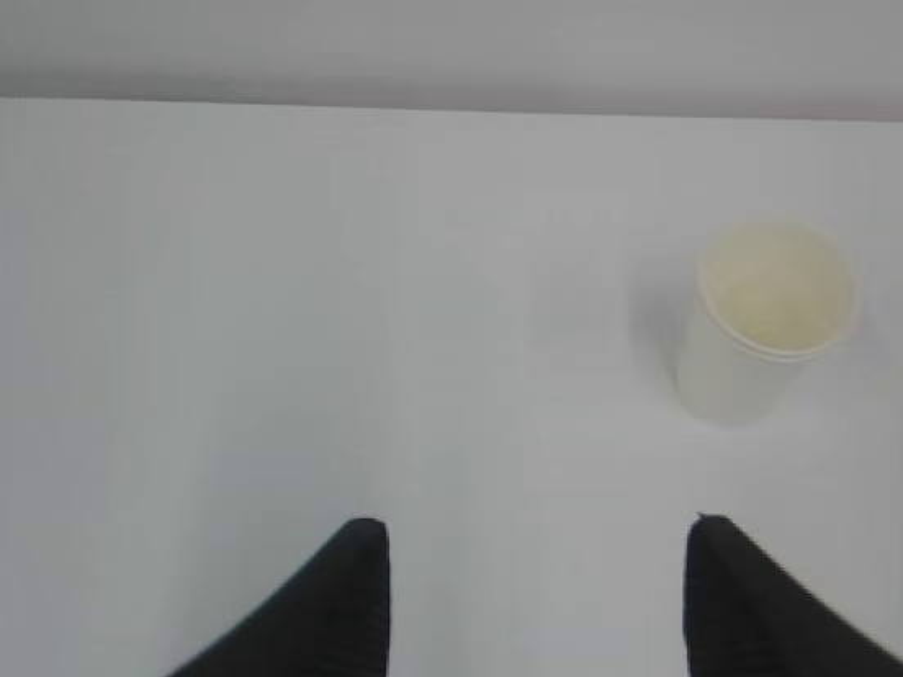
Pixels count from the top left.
From the camera, how far is the paper cup?
1: 773 mm
2: 368 mm
3: 1622 mm
=> 2: 368 mm
What's the minimum gripper opening that fits around the paper cup?
1: 403 mm
2: 214 mm
3: 113 mm
4: 60 mm
=> 4: 60 mm
Sanity check: how long is the paper cup really?
1: 96 mm
2: 164 mm
=> 1: 96 mm
